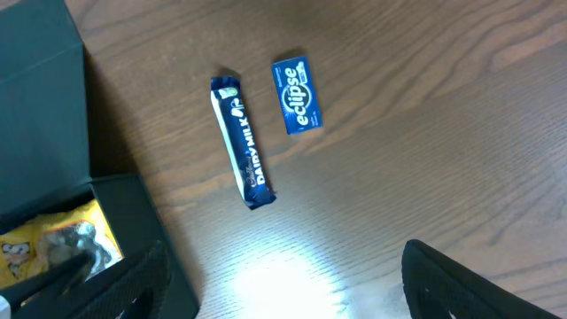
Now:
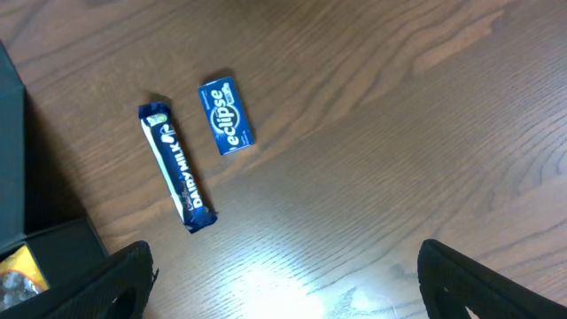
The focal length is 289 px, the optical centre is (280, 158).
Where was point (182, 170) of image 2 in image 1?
[249, 145]
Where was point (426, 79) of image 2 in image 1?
[504, 75]
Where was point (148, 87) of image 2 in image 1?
[218, 60]
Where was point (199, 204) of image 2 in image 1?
[262, 181]
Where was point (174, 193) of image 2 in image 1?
[236, 168]
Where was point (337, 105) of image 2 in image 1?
[408, 95]
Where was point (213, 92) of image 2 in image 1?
[287, 70]
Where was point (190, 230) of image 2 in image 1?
[250, 207]
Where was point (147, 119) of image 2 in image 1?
[219, 91]
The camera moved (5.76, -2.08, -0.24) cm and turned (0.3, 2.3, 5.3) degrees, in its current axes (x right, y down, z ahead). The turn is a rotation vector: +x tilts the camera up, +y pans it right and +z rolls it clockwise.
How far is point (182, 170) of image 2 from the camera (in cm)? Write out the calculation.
Match in image 1: (249, 145)
Lens distortion: small
With the camera's turn undone = (249, 145) rotated by (-0.3, -2.3, -5.3) degrees = (236, 150)
Parallax in x = 236 - 182 = 54 px
Pixels from centre = 236 - 280 = -44 px
Depth = (focal length * move right - pixels from centre * move ahead) / parallax = (289 * 5.76 - (-44) * (-0.24)) / 54 = (1664.64 - 10.56) / 54 = 1654.08 / 54 = 30.6 cm
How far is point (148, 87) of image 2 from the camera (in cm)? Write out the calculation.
Match in image 1: (218, 60)
Lens distortion: small
With the camera's turn undone = (218, 60) rotated by (-0.3, -2.3, -5.3) degrees = (197, 67)
Parallax in x = 197 - 148 = 49 px
Pixels from centre = 197 - 280 = -83 px
Depth = (focal length * move right - pixels from centre * move ahead) / parallax = (289 * 5.76 - (-83) * (-0.24)) / 49 = (1664.64 - 19.92) / 49 = 1644.72 / 49 = 33.6 cm
